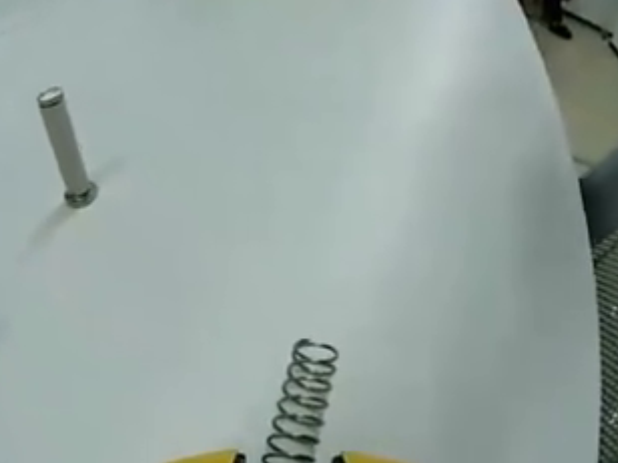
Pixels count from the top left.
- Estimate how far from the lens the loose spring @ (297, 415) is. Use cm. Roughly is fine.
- 13cm
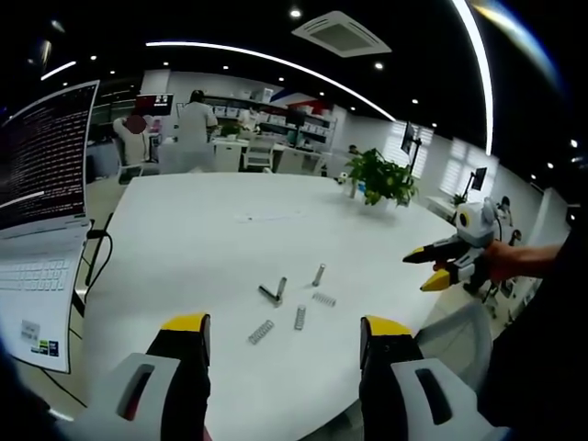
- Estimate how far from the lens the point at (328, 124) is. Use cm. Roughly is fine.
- 617cm
